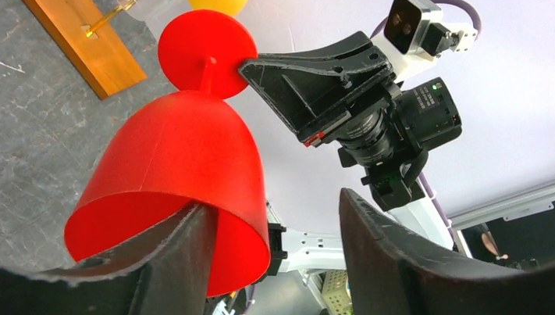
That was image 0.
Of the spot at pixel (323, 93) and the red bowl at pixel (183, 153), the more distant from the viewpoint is the spot at pixel (323, 93).
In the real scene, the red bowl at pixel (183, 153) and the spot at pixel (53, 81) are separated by 480 millimetres, point to point.
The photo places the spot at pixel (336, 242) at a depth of 572 millimetres.
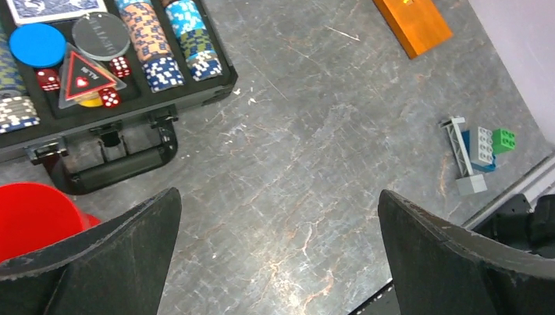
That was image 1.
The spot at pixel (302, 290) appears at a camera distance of 453 millimetres.
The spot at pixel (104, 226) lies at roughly 100 millimetres from the camera.
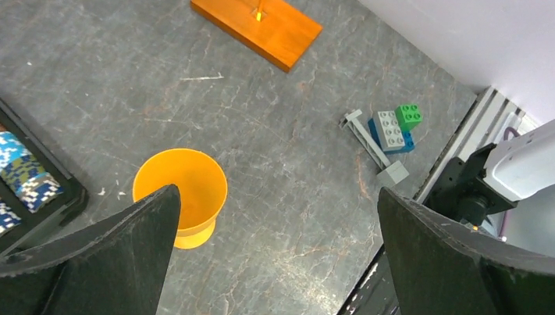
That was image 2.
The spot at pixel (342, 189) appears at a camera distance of 533 millimetres.
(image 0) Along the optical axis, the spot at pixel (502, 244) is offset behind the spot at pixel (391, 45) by 591 millimetres.
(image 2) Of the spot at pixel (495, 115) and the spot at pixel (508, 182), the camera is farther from the spot at pixel (495, 115).
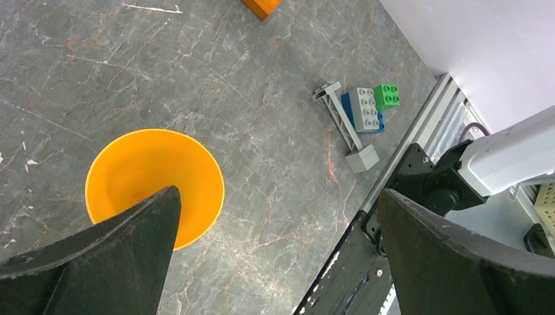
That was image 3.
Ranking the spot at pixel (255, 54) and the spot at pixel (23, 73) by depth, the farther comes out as the spot at pixel (255, 54).
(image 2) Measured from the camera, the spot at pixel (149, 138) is 502 millimetres away.
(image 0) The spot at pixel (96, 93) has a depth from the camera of 551 millimetres.
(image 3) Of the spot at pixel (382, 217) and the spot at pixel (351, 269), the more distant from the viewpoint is the spot at pixel (351, 269).
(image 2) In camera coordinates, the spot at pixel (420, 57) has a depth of 674 millimetres.
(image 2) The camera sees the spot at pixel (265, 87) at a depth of 574 millimetres.
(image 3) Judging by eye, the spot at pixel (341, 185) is 502 millimetres from the camera.
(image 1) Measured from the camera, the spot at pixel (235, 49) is 505 millimetres away.
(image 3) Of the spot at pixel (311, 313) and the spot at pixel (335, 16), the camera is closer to the spot at pixel (311, 313).
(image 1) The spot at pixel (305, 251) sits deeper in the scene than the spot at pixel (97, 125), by 101 millimetres.
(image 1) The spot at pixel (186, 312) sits 400 millimetres from the camera.
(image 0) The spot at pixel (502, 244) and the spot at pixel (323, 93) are 884 millimetres apart.
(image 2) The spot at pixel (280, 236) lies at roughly 488 millimetres from the camera.
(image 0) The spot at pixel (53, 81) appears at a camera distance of 495 millimetres.
